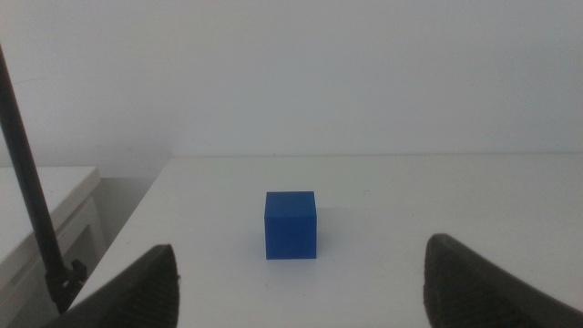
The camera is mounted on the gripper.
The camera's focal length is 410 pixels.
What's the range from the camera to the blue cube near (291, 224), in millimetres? 402 millimetres
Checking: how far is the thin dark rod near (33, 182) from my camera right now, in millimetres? 428 millimetres
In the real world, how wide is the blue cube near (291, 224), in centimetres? 5.0 centimetres
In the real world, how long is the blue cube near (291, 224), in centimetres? 7.0 centimetres
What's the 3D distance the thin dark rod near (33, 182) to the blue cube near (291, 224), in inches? 10.6 inches
